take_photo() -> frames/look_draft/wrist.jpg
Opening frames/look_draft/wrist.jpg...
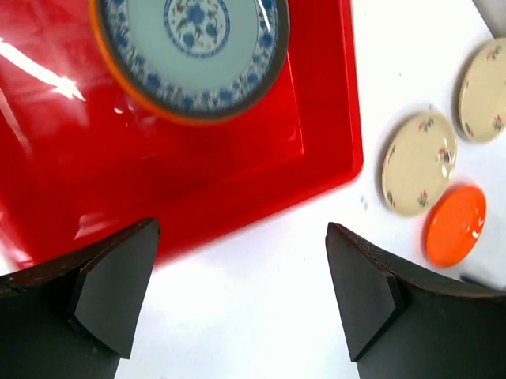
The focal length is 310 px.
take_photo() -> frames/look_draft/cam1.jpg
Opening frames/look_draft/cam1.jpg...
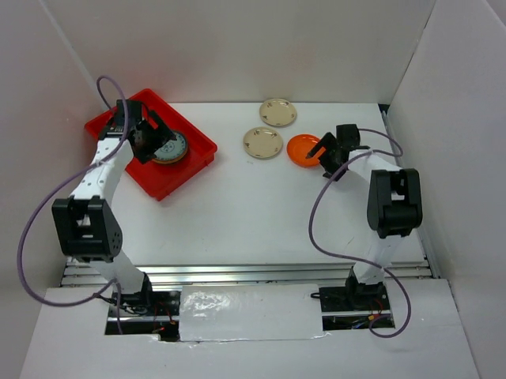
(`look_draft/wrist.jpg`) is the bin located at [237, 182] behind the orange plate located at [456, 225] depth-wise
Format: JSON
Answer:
{"result": false}
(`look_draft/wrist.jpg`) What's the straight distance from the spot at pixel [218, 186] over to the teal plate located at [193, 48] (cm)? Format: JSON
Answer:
{"result_cm": 13.2}
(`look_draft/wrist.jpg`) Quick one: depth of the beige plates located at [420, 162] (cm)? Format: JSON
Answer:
{"result_cm": 45.5}
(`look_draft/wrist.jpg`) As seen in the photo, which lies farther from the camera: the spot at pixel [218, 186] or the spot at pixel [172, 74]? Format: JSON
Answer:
{"result": "spot at pixel [218, 186]"}
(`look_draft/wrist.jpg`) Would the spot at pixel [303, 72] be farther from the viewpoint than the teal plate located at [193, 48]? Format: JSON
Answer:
{"result": true}
